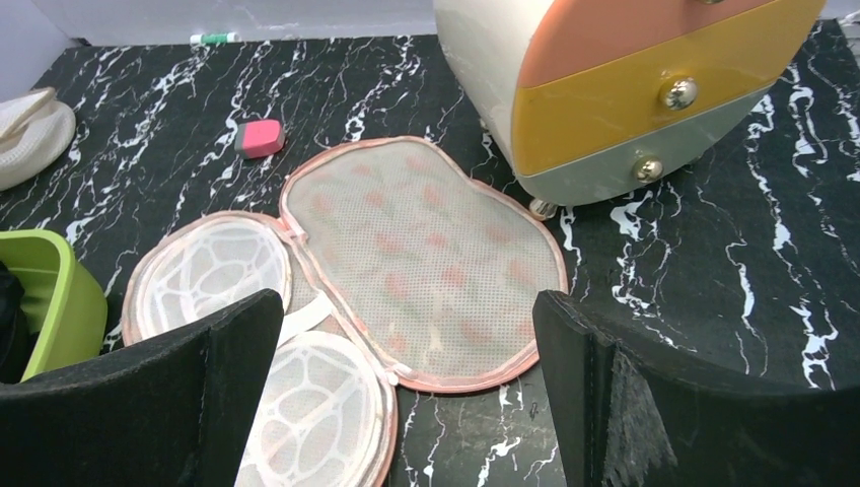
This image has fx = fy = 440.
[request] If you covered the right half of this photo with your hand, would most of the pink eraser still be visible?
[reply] yes
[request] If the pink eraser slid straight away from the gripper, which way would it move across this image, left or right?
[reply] left
